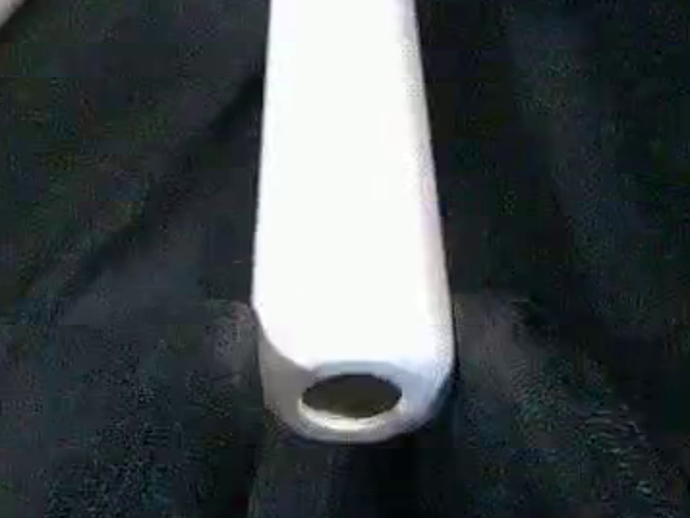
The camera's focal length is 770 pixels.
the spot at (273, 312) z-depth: 0.105 meters.
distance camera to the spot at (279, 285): 0.107 meters.
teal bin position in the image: Teal bin not visible.
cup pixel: Not in the image.
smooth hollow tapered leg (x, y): (346, 169)
